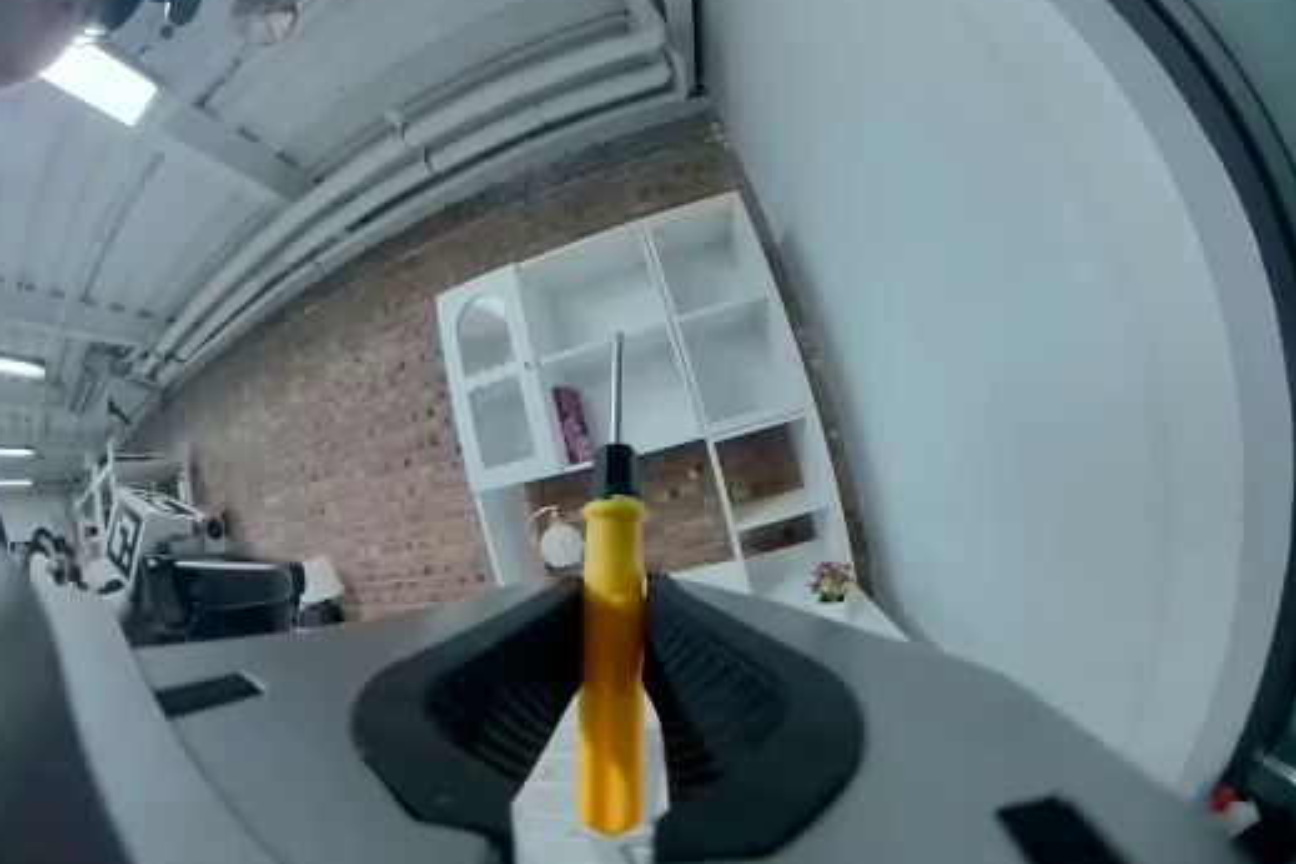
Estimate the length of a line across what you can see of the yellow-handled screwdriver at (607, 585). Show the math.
Real span ≈ 1.8 cm
Edges: (581, 585), (644, 585)
Span in pixels = 644 - 581 = 63 px
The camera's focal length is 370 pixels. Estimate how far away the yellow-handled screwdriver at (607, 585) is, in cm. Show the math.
Distance = focal length × real span / span in pixels = 370 × 1.8 / 63 = 10.6 cm
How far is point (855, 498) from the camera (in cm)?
116.6
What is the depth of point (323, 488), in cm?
157.9
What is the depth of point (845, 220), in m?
0.79
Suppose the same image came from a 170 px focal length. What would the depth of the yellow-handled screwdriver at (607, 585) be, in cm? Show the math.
Distance = focal length × real span / span in pixels = 170 × 1.8 / 63 = 4.9 cm
